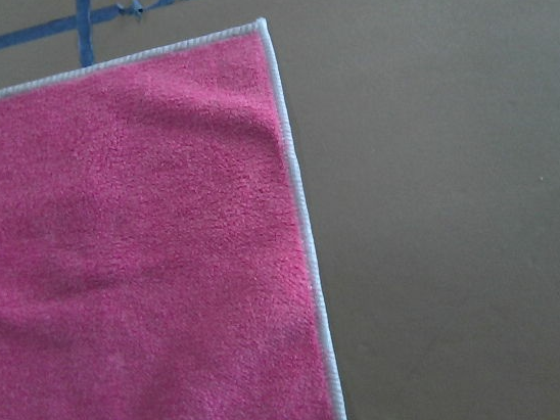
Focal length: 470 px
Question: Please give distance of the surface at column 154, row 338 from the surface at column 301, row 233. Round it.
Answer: 4 inches

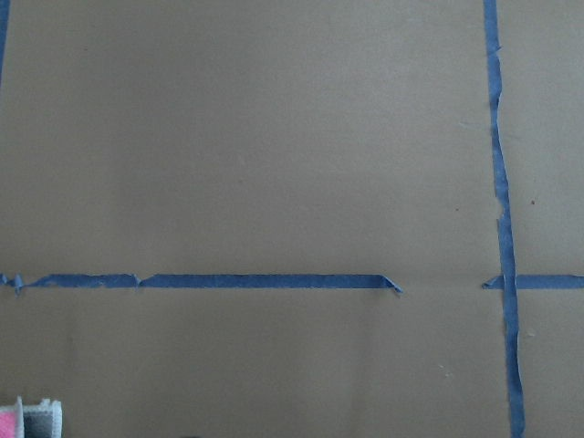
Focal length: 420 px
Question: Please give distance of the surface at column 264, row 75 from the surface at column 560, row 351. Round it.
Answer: 12 inches

